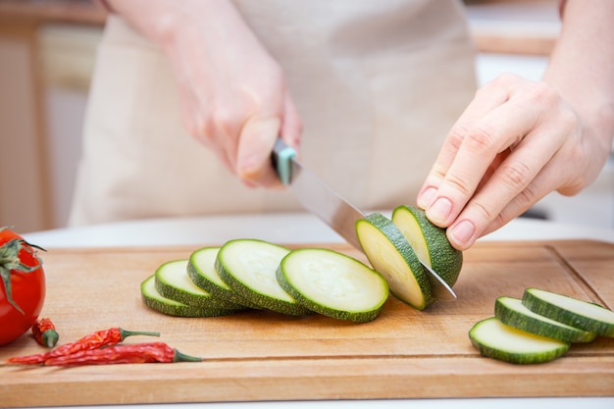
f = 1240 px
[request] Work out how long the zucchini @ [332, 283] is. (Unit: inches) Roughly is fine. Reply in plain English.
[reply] Around 2 inches, longest side.
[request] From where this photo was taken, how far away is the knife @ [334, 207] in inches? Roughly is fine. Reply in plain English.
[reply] Roughly 28 inches from the viewpoint.
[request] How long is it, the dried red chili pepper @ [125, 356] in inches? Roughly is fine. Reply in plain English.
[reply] around 3 inches
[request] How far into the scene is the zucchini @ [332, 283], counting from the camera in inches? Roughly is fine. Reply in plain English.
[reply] That's 26 inches.
